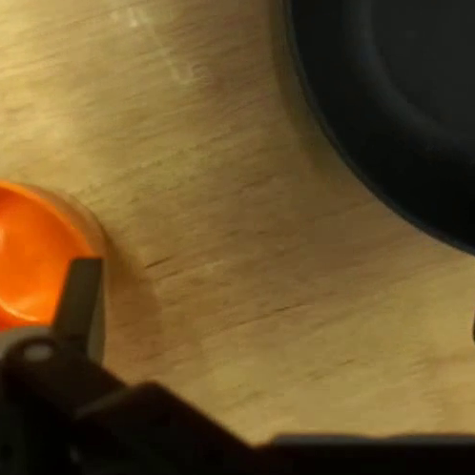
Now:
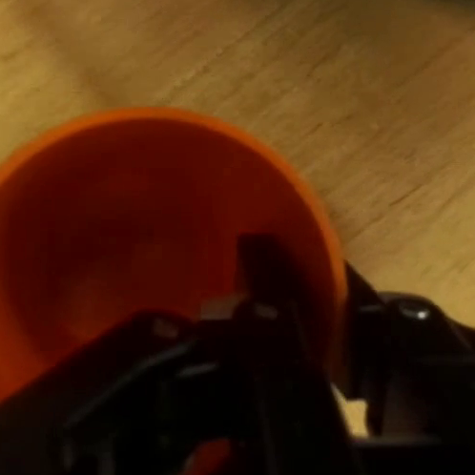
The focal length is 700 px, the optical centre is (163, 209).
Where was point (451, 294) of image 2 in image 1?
[302, 394]
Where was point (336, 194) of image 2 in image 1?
[231, 288]
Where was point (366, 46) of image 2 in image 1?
[292, 182]
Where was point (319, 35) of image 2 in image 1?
[256, 163]
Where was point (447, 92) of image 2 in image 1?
[348, 239]
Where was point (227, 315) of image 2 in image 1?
on the gripper
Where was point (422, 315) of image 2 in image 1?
on the gripper
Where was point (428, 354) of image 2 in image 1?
on the gripper
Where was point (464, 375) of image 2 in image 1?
on the gripper
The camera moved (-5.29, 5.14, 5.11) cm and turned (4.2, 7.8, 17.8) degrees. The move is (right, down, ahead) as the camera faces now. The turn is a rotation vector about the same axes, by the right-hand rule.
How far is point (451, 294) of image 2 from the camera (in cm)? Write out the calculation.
In image 1: (302, 394)
Lens distortion: small
Without the rotation = (302, 394) rotated by (-4.2, -7.8, -17.8) degrees = (265, 407)
Parallax in x = 265 - 451 = -186 px
Pixels from centre = 265 - 163 = 102 px
Depth = (focal length * move right - pixels from centre * move ahead) / parallax = (700 * (-5.29) - 102 * 5.11) / (-186) = (-3703 - 521.22) / (-186) = -4224.22 / (-186) = 22.7 cm
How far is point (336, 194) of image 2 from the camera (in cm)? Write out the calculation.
In image 1: (231, 288)
Lens distortion: small
Without the rotation = (231, 288) rotated by (-4.2, -7.8, -17.8) degrees = (166, 329)
Parallax in x = 166 - 336 = -170 px
Pixels from centre = 166 - 163 = 3 px
Depth = (focal length * move right - pixels from centre * move ahead) / parallax = (700 * (-5.29) - 3 * 5.11) / (-170) = (-3703 - 15.33) / (-170) = -3718.33 / (-170) = 21.9 cm
